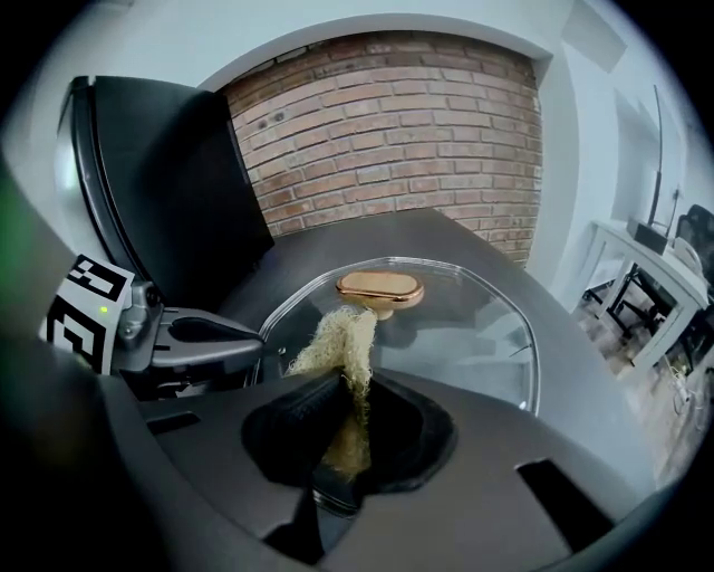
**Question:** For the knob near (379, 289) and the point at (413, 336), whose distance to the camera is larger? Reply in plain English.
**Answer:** From the camera's viewpoint, the farther of the knob near (379, 289) and the point at (413, 336) is the point at (413, 336).

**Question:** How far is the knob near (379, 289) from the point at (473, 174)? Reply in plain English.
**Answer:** The segment joining the knob near (379, 289) and the point at (473, 174) has a length of 70.9 centimeters.

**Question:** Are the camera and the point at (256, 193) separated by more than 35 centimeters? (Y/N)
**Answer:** Y.

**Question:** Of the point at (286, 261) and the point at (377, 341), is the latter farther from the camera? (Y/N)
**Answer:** N.

